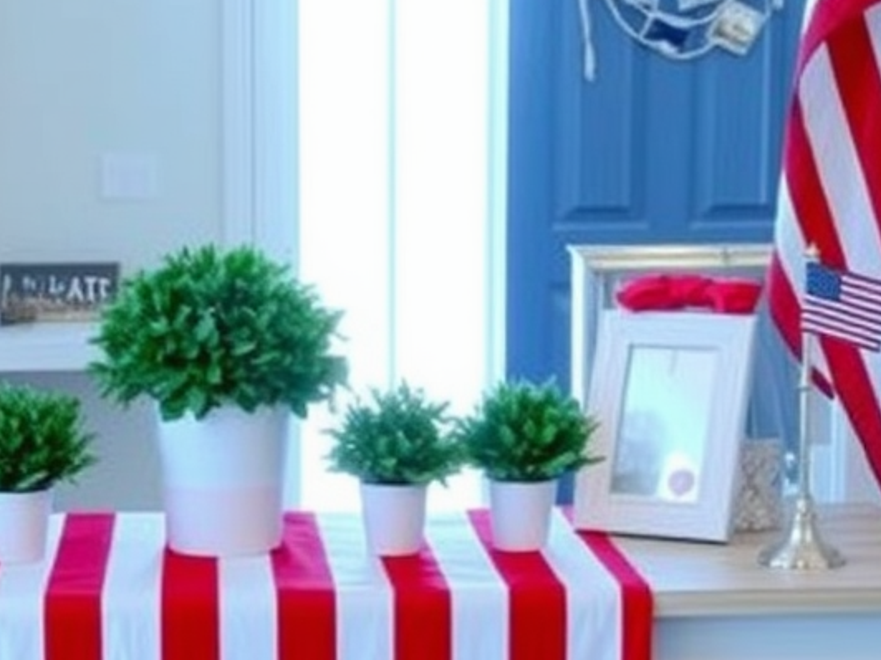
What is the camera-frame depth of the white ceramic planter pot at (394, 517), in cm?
276.2
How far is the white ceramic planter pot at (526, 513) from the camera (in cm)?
279.1
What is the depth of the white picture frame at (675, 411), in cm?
291.6
